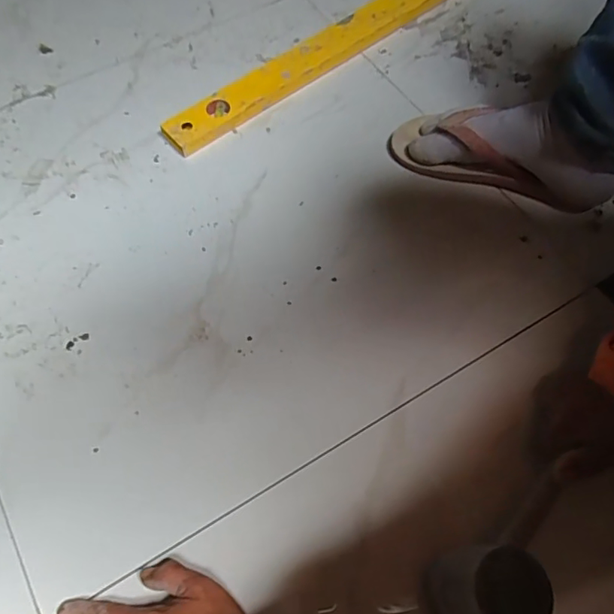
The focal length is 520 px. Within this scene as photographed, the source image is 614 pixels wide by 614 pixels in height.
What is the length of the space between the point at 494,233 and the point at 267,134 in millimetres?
306

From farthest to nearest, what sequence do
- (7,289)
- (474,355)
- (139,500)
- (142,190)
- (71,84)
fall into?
(71,84)
(142,190)
(7,289)
(474,355)
(139,500)

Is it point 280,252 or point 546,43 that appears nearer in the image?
point 280,252

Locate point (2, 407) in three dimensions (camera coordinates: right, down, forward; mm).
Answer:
(-293, 99, 499)

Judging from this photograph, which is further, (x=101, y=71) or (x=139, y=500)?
(x=101, y=71)

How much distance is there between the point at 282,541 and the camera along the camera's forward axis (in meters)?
0.425

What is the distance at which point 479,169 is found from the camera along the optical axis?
0.605 metres

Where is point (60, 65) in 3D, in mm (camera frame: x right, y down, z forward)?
(-342, -332, 753)

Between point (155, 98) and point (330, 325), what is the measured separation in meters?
0.409

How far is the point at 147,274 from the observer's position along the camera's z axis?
0.571 meters

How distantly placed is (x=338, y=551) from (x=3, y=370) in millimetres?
371

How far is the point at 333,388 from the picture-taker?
49.5 centimetres

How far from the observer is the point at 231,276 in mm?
560

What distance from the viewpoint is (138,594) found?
40.6cm

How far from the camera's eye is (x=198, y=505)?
44.1 cm

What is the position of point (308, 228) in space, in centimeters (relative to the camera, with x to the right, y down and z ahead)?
(0.2, -8.7, 59.7)

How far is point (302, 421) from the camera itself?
18.84 inches

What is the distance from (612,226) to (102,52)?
0.705 m

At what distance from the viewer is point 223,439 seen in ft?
1.544

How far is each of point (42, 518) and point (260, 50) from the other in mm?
641

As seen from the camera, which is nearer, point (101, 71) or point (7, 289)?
point (7, 289)

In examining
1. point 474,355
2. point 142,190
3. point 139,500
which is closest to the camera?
point 139,500

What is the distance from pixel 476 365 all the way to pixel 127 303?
0.362m
